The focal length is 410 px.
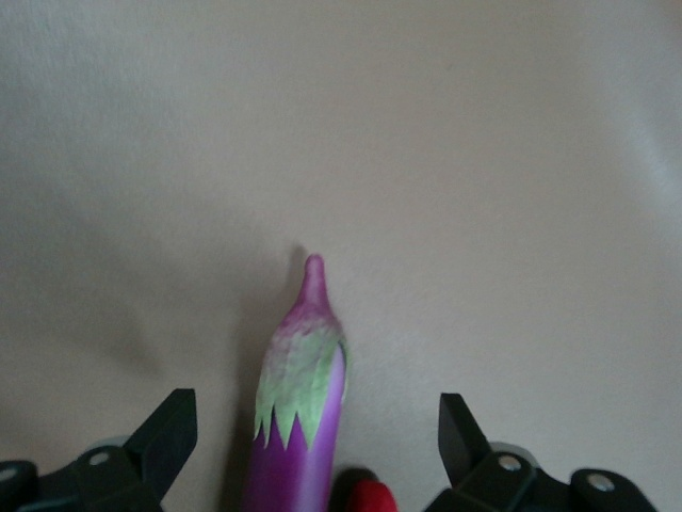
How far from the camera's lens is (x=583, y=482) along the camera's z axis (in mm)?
96

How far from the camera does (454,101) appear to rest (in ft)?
0.693

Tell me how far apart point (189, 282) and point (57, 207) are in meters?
0.058

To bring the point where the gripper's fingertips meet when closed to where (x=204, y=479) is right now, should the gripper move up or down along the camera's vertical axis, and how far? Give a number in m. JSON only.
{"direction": "down", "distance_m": 0.037}

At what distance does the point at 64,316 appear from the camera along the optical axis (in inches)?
6.50

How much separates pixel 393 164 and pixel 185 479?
0.574 feet

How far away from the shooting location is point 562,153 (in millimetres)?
234

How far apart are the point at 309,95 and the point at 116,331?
5.23 inches

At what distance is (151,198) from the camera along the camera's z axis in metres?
0.172

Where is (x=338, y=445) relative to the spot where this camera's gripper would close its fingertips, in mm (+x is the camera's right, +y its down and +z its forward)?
(7, 30, 40)

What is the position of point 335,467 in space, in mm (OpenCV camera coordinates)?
(-5, 103, 205)

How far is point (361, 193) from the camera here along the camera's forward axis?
0.655 ft

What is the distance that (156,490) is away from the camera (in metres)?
0.119

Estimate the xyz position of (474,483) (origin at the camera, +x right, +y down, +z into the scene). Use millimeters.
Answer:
(30, 52, 95)

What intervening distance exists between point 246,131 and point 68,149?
0.070 m

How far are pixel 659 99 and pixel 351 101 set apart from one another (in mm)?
201

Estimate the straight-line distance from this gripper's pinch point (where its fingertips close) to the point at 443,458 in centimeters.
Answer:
5.0

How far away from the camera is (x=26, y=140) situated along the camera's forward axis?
0.158m

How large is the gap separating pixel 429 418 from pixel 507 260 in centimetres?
9.6

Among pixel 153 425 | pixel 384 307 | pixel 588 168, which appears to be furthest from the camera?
pixel 588 168

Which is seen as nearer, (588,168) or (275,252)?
(275,252)

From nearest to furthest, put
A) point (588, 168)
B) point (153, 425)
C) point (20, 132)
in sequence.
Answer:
point (153, 425) < point (20, 132) < point (588, 168)

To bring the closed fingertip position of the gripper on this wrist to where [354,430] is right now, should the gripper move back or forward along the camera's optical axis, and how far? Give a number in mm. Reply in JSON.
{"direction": "forward", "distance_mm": 42}

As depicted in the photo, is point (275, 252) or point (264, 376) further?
point (275, 252)

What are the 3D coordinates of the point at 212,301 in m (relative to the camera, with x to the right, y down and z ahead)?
(-0.058, 0.018, 0.182)

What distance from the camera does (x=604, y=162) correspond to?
0.799 feet

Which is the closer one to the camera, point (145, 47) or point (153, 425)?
point (153, 425)
